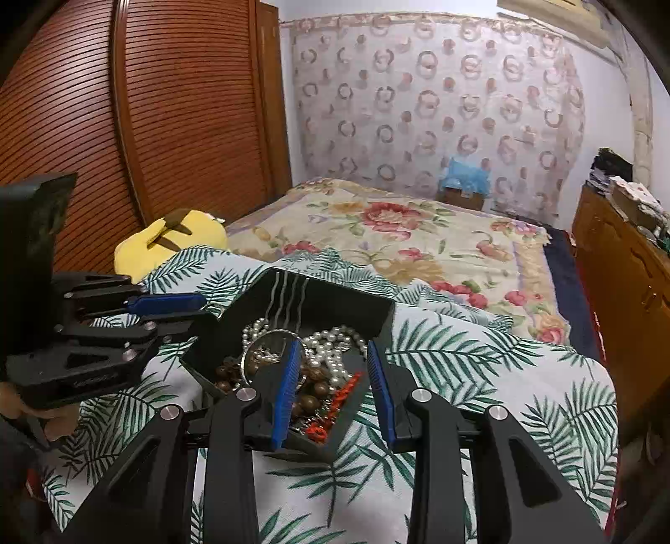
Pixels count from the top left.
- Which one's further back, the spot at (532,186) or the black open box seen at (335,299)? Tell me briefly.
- The spot at (532,186), by depth.
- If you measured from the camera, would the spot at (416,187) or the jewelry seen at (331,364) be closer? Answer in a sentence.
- The jewelry seen at (331,364) is in front.
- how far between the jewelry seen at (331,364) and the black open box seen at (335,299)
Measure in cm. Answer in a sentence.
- It's about 5.6 cm.
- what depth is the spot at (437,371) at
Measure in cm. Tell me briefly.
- Depth: 20.7 cm.
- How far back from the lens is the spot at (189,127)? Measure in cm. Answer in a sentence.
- It's 75.3 cm away.
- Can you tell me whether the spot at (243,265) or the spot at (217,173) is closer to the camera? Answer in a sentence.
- Pretty sure it's the spot at (243,265).
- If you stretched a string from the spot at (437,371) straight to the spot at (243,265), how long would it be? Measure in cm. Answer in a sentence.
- It comes to 28.5 cm.
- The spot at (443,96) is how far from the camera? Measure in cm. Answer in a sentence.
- It's roughly 135.1 cm from the lens.
